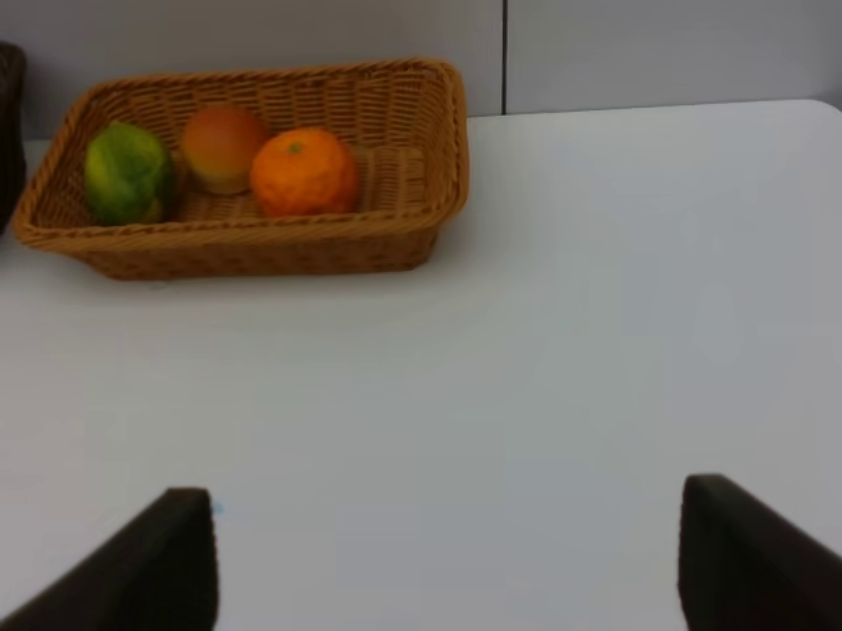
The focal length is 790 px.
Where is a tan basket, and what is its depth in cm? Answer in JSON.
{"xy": [265, 242], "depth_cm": 49.9}
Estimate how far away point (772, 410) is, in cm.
44.7
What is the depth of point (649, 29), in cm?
62.1
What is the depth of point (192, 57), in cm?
64.1
